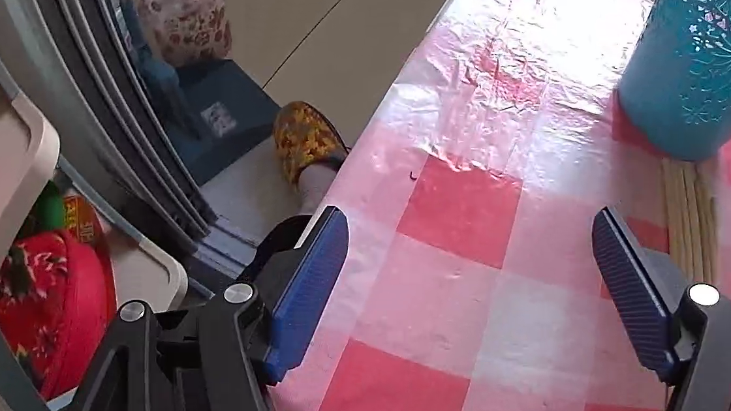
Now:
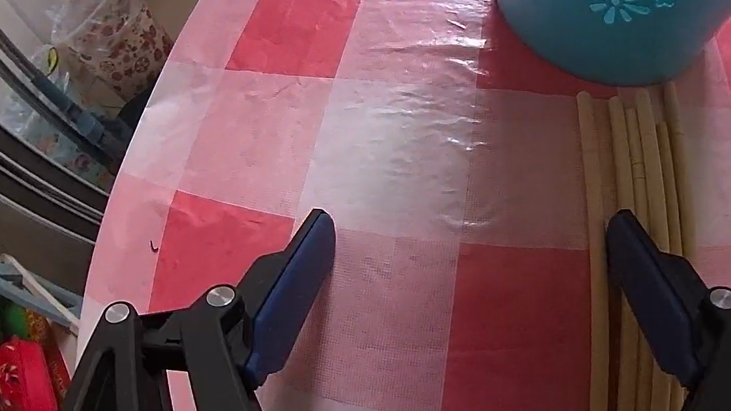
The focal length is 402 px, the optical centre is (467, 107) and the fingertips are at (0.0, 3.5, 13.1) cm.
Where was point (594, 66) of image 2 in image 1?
[666, 144]
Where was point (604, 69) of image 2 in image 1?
[671, 147]
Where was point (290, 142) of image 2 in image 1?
[515, 139]
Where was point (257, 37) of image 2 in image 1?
[481, 70]
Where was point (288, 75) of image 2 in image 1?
[508, 101]
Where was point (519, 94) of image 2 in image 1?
[632, 148]
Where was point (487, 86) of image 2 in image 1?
[617, 140]
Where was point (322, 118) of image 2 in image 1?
[533, 132]
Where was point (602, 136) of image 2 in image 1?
[674, 183]
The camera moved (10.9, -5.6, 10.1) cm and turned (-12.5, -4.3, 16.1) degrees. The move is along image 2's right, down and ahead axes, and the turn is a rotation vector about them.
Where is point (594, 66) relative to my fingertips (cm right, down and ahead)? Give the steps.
Same point in image 1: (666, 144)
Lens distortion: too large to triangulate
Depth by eye ~ 14.1 cm
Right of the camera ~ 4.6 cm
Down from the camera ~ -1.5 cm
Offset = (right, down, depth) - fingertips = (4.6, -1.5, 14.1) - (0.0, 3.5, 13.1) = (4.6, -5.0, 1.0) cm
Between the fingers? no
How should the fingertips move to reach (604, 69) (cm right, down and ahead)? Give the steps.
Same point in image 1: (671, 147)
Lens distortion: too large to triangulate
Depth by eye ~ 14.1 cm
Right of the camera ~ 5.0 cm
Down from the camera ~ -1.4 cm
Offset = (right, down, depth) - fingertips = (5.0, -1.4, 14.1) - (0.0, 3.5, 13.1) = (5.0, -4.9, 1.0) cm
Between the fingers? no
